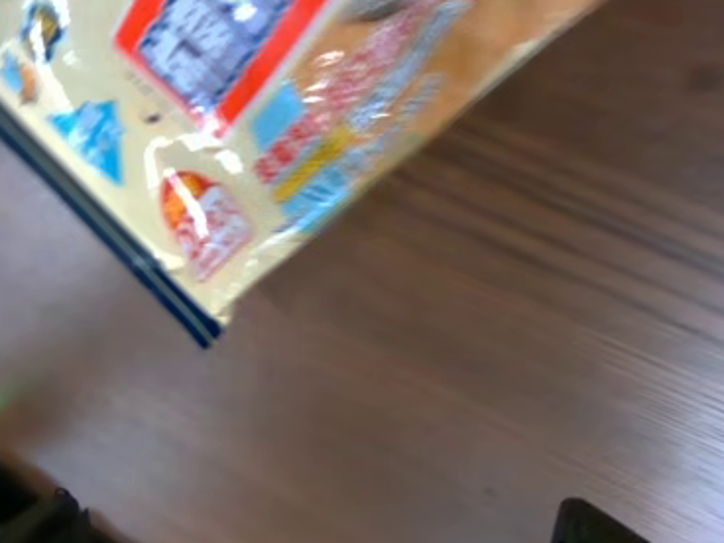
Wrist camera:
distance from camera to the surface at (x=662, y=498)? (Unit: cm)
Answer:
approx. 22.7 centimetres
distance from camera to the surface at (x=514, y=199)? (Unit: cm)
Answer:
approx. 19.6 centimetres
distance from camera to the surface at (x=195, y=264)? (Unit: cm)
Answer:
approx. 22.3 centimetres
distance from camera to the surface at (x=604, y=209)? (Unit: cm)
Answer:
approx. 18.8 centimetres
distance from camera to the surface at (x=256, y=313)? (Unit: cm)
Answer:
approx. 25.9 centimetres
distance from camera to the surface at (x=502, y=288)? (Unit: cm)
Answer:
approx. 21.2 centimetres
